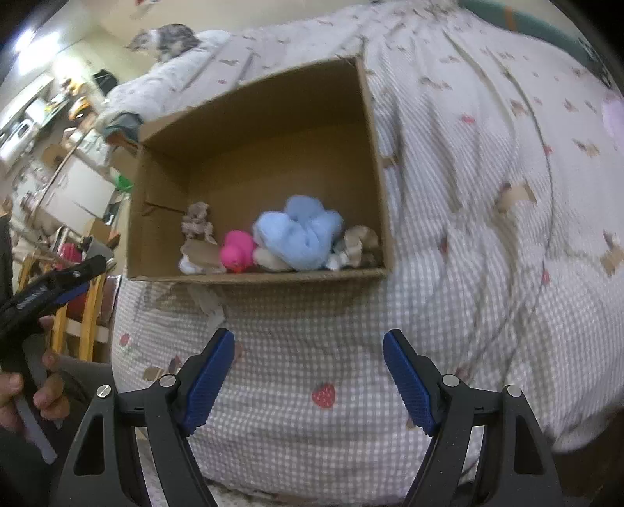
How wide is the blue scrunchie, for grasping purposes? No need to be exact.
I'd estimate 7 cm.
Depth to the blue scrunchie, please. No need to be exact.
Somewhere near 20 cm.
